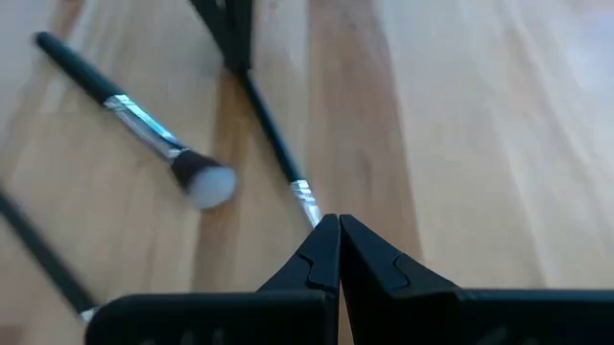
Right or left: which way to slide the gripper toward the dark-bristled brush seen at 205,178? left
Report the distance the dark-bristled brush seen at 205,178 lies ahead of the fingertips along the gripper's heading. 0.6 inches
